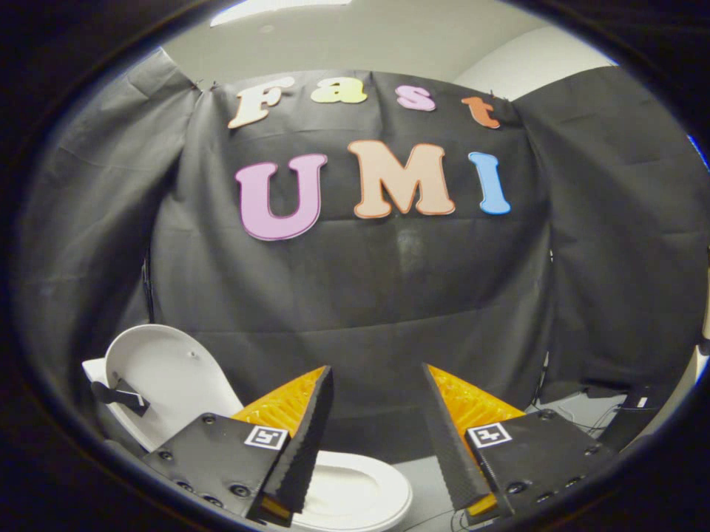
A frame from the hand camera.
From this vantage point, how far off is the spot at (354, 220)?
Roughly 71.2 cm from the viewpoint.
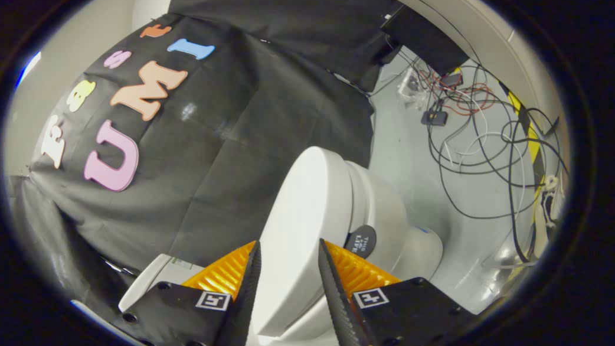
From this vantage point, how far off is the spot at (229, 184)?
Roughly 71.3 cm from the viewpoint.
